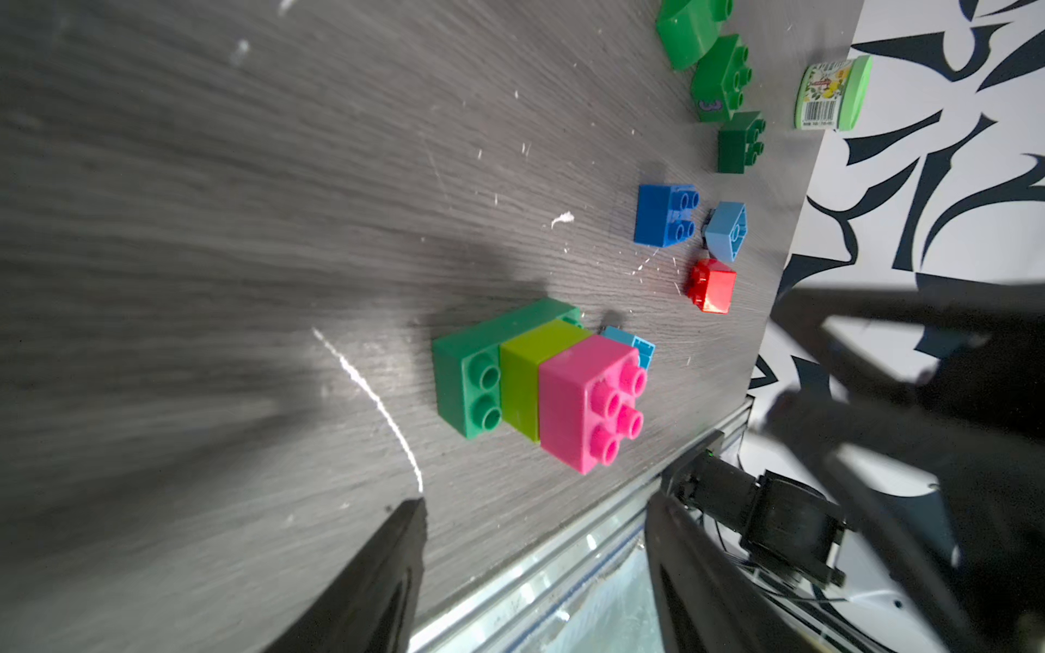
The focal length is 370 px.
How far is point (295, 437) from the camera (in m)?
0.106
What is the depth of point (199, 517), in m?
0.093
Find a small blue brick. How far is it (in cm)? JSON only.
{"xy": [665, 227], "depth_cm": 20.4}
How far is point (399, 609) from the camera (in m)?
0.090
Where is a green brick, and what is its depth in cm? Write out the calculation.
Position in the image: (528, 350)
Edges: (506, 421), (555, 320)
Size in the image = √((555 - 506)² + (421 - 320)²) = 112 px
Real size ≈ 4.0 cm
Depth = focal length · real size / size in the image = 370 · 4.0 / 112 = 13.2 cm
